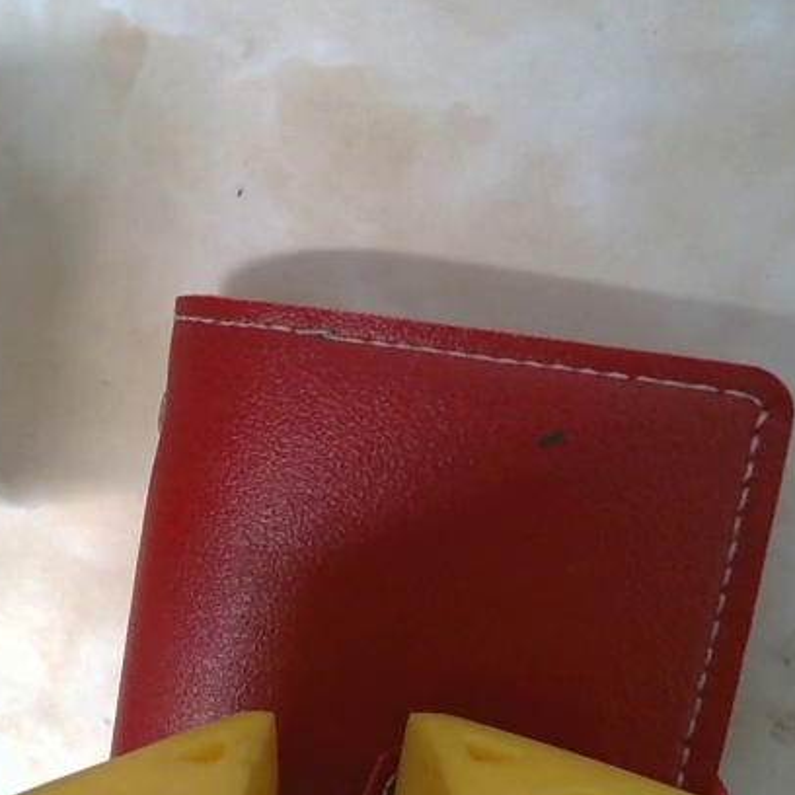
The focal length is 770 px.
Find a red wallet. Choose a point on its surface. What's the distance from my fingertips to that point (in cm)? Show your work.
Where the fingertips would meet: pixel (350, 749), depth ≈ 9.3 cm
Red wallet: pixel (493, 529), depth ≈ 8.9 cm
Forward = object depth − fingertip depth = 8.9 − 9.3 = -0.4 cm
Right of the fingertips ≈ 1.7 cm
Down from the fingertips ≈ -2.7 cm
Straight-line distance = √(forward² + right² + down²) = √((-0.4)² + 1.7² + (-2.7)²) = 3.2 cm
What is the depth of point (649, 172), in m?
0.096
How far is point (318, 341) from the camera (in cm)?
9.4
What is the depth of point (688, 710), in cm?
8.5
